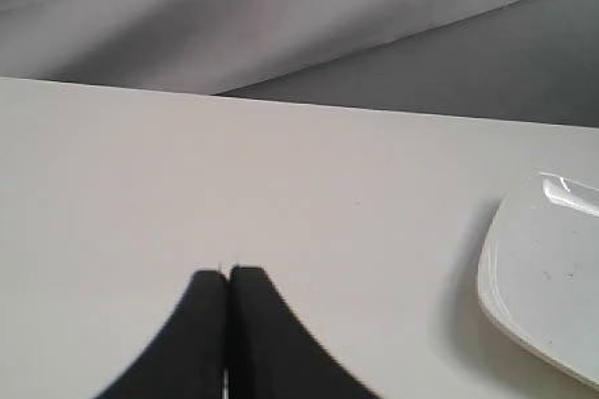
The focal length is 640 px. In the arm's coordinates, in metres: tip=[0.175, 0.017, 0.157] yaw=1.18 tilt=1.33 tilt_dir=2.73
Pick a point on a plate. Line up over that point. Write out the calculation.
Plate: at (568, 284)
Going straight down, the gripper lands: below the image
Gap right in the image ~ 0.255 m
Gap up in the image ~ 0.249 m
Image right, in the arm's axes = (cos(yaw), sin(yaw)) = (cos(1.18), sin(1.18)) = (0.381, 0.925)
Image up, in the arm's axes = (-sin(yaw), cos(yaw)) = (-0.925, 0.381)
Move = gap right * image right + gap up * image up = 0.255 * (0.381, 0.925) + 0.249 * (-0.925, 0.381) = (-0.133, 0.331) m
Target = tip + move = (0.175, 0.017) + (-0.133, 0.331) = (0.042, 0.348) m
Distance to move = sqrt((-0.133)**2 + 0.331**2) = 0.357 m
Lined up already (within 0.02 m)? 0.357 >= 0.02, so no
